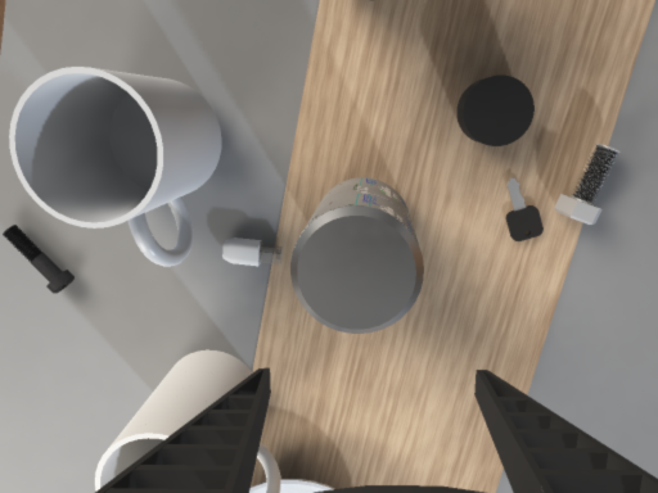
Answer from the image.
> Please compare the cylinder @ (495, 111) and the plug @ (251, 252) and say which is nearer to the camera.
Comparing how far the cylinder @ (495, 111) and the plug @ (251, 252) are from the camera, the nearer is the cylinder.
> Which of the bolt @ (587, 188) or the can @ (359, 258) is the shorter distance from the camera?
From the camera's viewpoint, the closer of the bolt @ (587, 188) and the can @ (359, 258) is the can.
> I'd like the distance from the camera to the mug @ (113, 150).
As far as I can tell, the mug @ (113, 150) is 38.8 centimeters from the camera.
